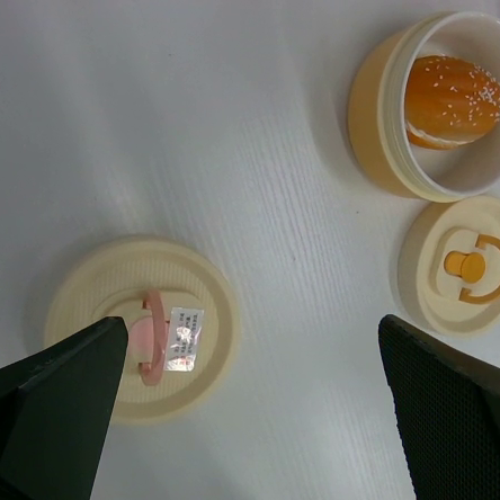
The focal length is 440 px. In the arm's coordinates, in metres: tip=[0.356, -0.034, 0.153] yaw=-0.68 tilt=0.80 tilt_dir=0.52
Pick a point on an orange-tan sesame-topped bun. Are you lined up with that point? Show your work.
Orange-tan sesame-topped bun: pixel (454, 98)
Going straight down, the gripper lands at: (180, 276)
Gap right in the picture ≈ 0.158 m
Gap up in the picture ≈ 0.104 m
Picture right, in the arm's axes = (cos(yaw), sin(yaw)) = (cos(-0.68), sin(-0.68)) = (0.778, -0.629)
Picture up, in the arm's axes = (-sin(yaw), cos(yaw)) = (0.629, 0.778)
Move = gap right × picture right + gap up × picture up = 0.158 × (0.778, -0.629) + 0.104 × (0.629, 0.778) = (0.188, -0.018) m
New position = tip + move = (0.356, -0.034) + (0.188, -0.018) = (0.544, -0.052) m
Length of the move = √(0.188² + (-0.018)²) = 0.189 m
Lined up (within 0.02 m)? 0.189 ≥ 0.02, so no
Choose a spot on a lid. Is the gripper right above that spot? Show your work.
Lid: pixel (135, 278)
Going straight down, the gripper lands at: (180, 276)
Gap right in the picture ≈ -0.026 m
Gap up in the picture ≈ 0.001 m
Picture right, in the arm's axes = (cos(yaw), sin(yaw)) = (cos(-0.68), sin(-0.68)) = (0.778, -0.629)
Picture up, in the arm's axes = (-sin(yaw), cos(yaw)) = (0.629, 0.778)
Move = gap right × picture right + gap up × picture up = -0.026 × (0.778, -0.629) + 0.001 × (0.629, 0.778) = (-0.020, 0.017) m
New position = tip + move = (0.356, -0.034) + (-0.020, 0.017) = (0.336, -0.017) m
Length of the move = √((-0.020)² + 0.017²) = 0.026 m
Lined up (within 0.02 m)? 0.026 ≥ 0.02, so no
